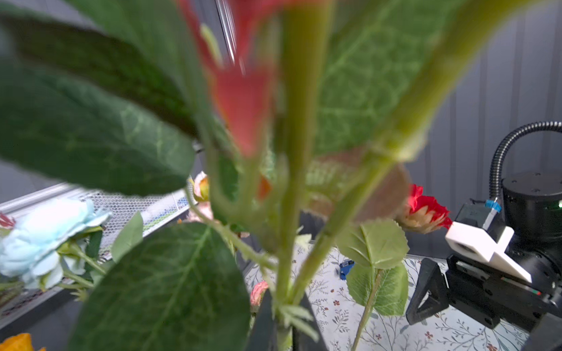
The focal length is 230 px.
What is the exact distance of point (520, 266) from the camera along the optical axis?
25.3 cm

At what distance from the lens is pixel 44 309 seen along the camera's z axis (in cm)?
41.0

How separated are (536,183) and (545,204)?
2.8 centimetres

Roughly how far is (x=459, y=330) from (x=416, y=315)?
12.55 inches

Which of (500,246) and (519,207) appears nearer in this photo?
(500,246)

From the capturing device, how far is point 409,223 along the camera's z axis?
22.4 cm

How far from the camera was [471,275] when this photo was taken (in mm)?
287

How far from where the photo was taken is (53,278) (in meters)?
0.202

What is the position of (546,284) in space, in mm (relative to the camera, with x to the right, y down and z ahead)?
(277, 106, 235)

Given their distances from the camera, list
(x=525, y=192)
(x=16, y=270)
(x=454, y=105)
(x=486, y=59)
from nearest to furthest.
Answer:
(x=16, y=270)
(x=525, y=192)
(x=486, y=59)
(x=454, y=105)

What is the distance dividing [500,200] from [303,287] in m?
0.284

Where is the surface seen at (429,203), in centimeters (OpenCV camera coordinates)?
(13.9, 2.4, 21.2)

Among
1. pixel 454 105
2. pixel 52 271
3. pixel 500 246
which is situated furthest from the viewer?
pixel 454 105

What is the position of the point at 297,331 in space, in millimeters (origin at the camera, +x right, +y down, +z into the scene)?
(5, 45, 72)

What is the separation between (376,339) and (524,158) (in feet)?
1.726

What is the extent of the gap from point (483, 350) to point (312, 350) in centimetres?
61.1

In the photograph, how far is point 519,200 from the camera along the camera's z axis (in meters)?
0.255

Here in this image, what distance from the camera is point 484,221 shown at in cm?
22.9

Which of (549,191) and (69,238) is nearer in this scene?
(69,238)

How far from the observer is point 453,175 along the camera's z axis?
61.5 centimetres

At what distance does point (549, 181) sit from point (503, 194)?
4.4 centimetres

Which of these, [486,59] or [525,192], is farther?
[486,59]

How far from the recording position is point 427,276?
0.988 feet
